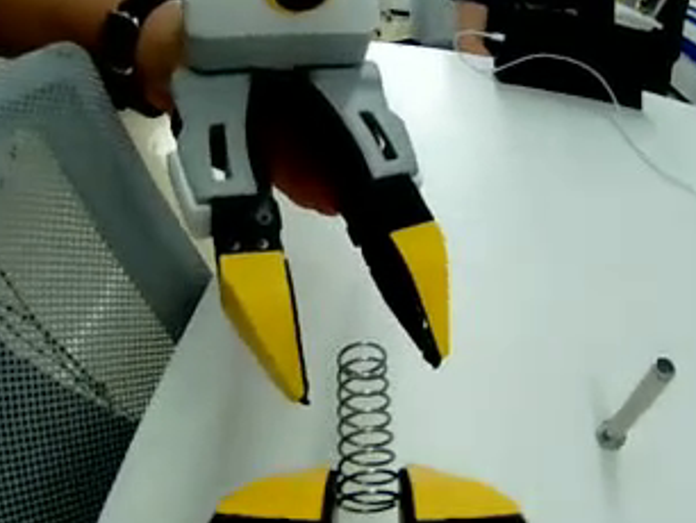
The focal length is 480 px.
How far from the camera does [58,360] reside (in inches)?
8.18

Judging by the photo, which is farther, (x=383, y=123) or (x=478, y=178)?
(x=478, y=178)

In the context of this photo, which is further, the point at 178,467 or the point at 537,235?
the point at 537,235

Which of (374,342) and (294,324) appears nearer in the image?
(294,324)

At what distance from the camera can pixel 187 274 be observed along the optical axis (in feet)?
0.916

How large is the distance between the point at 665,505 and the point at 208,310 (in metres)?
0.264

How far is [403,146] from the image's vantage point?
18.3 cm

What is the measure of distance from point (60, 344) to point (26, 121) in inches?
4.42

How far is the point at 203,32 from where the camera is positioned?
15.6 centimetres

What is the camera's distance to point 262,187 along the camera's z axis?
164 millimetres

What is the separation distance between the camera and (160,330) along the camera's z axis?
274 millimetres

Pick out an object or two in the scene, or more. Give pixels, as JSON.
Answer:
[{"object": "spring", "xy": [362, 419]}]

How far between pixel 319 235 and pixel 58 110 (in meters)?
0.184

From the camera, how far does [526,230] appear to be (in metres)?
0.336

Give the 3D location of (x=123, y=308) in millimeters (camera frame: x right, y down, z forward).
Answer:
(-127, 27, 251)

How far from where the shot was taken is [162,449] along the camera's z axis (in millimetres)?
197

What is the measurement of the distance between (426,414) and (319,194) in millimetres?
115

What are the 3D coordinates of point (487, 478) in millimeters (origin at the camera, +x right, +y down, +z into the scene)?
(61, 97, 192)
